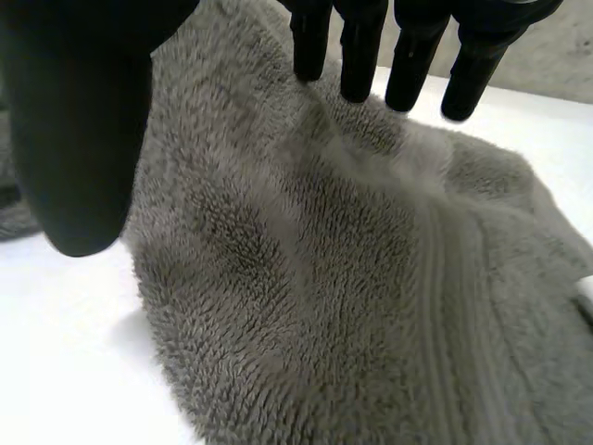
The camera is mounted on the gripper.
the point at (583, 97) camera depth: 53.6 cm
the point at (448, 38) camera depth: 60.9 cm
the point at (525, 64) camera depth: 56.1 cm
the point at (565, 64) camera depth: 53.4 cm
